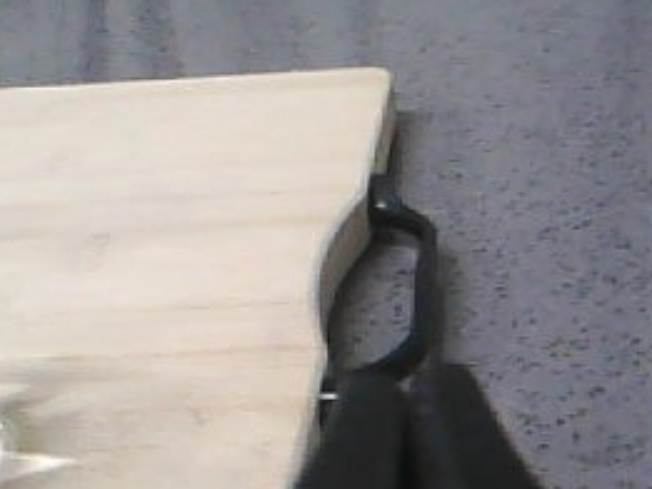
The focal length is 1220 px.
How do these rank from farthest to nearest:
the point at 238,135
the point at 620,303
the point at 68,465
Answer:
the point at 238,135
the point at 620,303
the point at 68,465

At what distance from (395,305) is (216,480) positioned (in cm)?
9.5

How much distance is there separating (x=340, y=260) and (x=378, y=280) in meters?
0.013

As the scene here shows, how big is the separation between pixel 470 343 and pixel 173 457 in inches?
3.39

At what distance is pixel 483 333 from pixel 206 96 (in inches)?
6.31

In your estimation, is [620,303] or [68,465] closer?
[68,465]

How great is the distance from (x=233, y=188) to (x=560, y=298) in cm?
10.0

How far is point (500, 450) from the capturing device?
3.80 inches

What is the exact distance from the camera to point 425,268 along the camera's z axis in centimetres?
31.1

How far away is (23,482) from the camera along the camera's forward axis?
0.248 meters

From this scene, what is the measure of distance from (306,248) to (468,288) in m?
0.045

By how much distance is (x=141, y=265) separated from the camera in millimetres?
317

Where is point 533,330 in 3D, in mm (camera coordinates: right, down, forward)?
(51, 21, 303)

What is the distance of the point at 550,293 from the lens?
1.040 ft

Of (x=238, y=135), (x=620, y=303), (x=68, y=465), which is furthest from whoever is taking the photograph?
(x=238, y=135)

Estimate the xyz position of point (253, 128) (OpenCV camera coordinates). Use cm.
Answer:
(-2.3, -3.7, 39.1)

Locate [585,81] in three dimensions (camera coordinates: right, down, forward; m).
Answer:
(0.096, -0.060, 0.446)

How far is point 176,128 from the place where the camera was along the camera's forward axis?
398 millimetres

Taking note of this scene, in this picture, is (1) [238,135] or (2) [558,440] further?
(1) [238,135]

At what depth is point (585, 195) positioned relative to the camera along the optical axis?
14.29 inches

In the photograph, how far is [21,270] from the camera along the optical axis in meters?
0.325

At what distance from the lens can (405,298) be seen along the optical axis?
1.064ft
